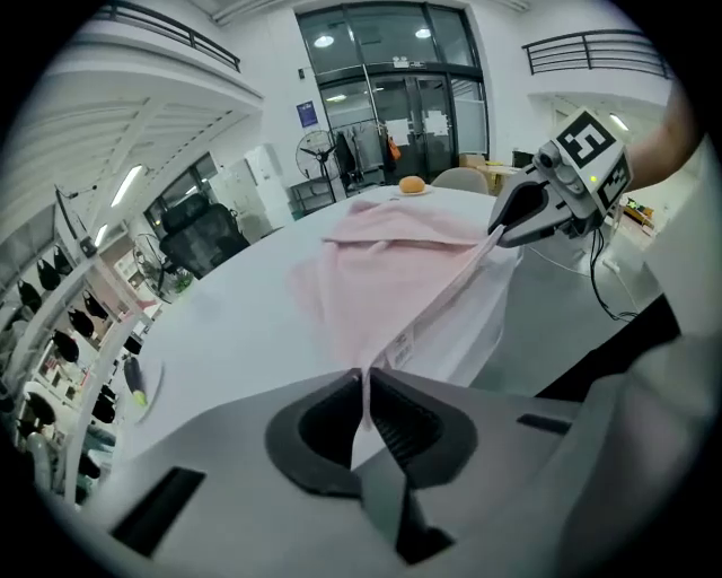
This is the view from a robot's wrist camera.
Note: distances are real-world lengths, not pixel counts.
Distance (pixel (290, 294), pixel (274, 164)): 347 centimeters.
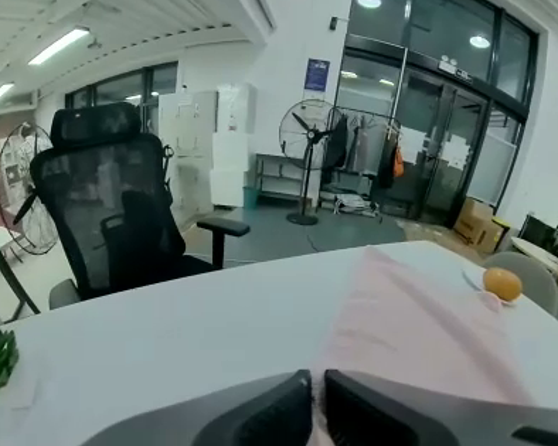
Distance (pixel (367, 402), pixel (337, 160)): 327 centimeters.
